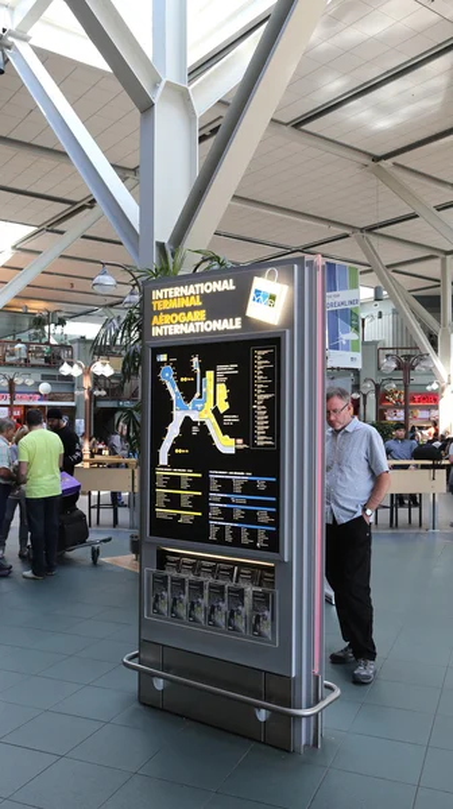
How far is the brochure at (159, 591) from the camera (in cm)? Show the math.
Opposite edges: (160, 572), (160, 617)
Actual size ≈ 22.7 cm
Apparent size = 617 - 572 = 45 px
Focal length ≈ 680 px
Distance from the camera = focal length * actual size / apparent size = 680 * 22.7 / 45 = 343.0 cm
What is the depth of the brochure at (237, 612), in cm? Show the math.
Opposite edges: (235, 585), (236, 633)
Actual size ≈ 21.9 cm
Apparent size = sqrt((236 - 235)^2 + (633 - 585)^2) = 48 px
Distance from the camera = focal length * actual size / apparent size = 680 * 21.9 / 48 = 310.2 cm
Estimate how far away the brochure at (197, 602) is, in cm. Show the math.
Opposite edges: (197, 579), (196, 624)
Actual size ≈ 21.5 cm
Apparent size = sqrt((197 - 196)^2 + (624 - 579)^2) = 45 px
Distance from the camera = focal length * actual size / apparent size = 680 * 21.5 / 45 = 324.9 cm
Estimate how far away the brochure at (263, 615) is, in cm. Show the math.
Opposite edges: (263, 589), (262, 640)
Actual size ≈ 22.7 cm
Apparent size = sqrt((263 - 262)^2 + (640 - 589)^2) = 51 px
Distance from the camera = focal length * actual size / apparent size = 680 * 22.7 / 51 = 302.7 cm
